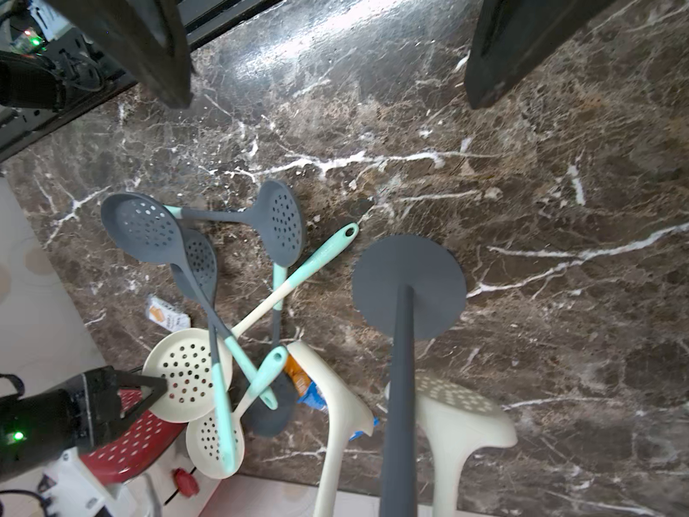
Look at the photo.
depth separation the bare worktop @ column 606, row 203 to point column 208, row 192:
11.8cm
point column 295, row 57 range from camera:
31.7cm
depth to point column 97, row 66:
37.8cm
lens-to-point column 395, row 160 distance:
32.5cm
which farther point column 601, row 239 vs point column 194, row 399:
point column 194, row 399
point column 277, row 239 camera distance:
36.9cm
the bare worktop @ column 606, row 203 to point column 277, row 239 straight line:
34.7cm
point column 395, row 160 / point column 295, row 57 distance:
15.2cm
